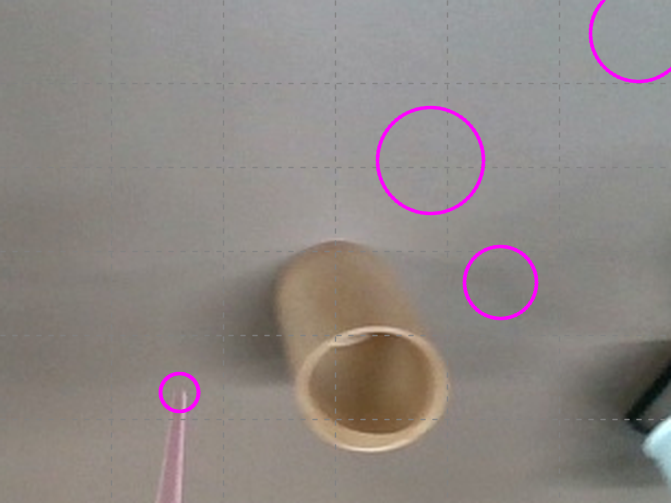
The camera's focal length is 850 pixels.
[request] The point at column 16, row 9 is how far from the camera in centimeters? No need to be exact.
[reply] Roughly 48 centimetres.
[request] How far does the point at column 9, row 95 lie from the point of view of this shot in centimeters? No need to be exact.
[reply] The camera is 50 centimetres from the point at column 9, row 95.
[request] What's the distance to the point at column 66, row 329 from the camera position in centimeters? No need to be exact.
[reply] 56 centimetres from the camera.
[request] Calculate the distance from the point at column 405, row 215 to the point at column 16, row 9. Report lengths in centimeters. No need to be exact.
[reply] 27 centimetres
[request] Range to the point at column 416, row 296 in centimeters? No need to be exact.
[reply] It's 59 centimetres away.
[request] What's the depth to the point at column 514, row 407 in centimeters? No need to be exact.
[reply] 64 centimetres.
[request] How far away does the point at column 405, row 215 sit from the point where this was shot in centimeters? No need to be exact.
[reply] That's 57 centimetres.
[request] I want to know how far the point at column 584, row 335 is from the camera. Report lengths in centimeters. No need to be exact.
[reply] The point at column 584, row 335 sits about 62 centimetres away.
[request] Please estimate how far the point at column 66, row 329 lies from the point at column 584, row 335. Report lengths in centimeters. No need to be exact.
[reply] Looks like 36 centimetres.
